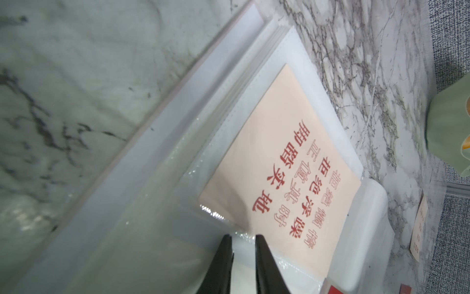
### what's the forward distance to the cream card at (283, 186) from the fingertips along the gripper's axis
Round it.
3 cm.

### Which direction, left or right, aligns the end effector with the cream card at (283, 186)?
Right.

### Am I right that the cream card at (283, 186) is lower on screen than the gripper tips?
No.

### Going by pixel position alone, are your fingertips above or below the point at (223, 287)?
Above.

